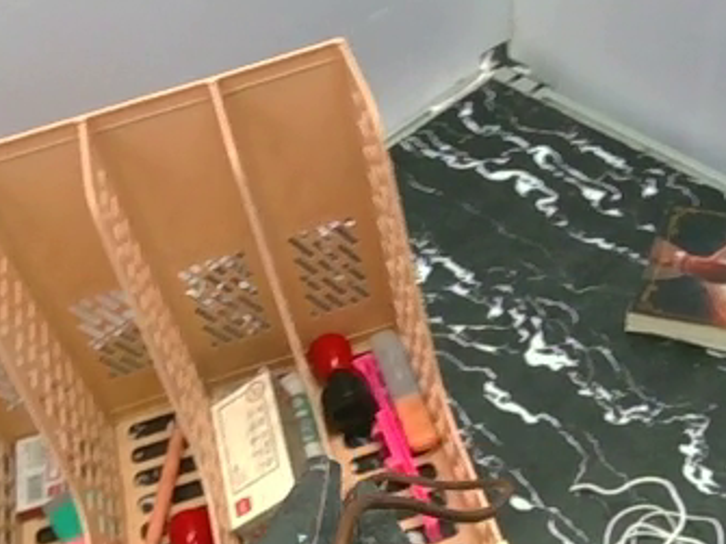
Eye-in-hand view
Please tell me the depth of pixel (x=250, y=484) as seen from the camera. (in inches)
The camera is 25.0 inches from pixel (x=250, y=484).

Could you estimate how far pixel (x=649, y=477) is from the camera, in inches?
Close to 25.1 inches.

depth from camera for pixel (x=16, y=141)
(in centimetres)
Pixel (x=16, y=141) sits about 55.7 centimetres away.

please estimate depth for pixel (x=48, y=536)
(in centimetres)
Around 67.9 centimetres.

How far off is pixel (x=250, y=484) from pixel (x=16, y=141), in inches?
Just about 10.5 inches.

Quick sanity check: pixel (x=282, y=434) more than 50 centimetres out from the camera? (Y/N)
Y

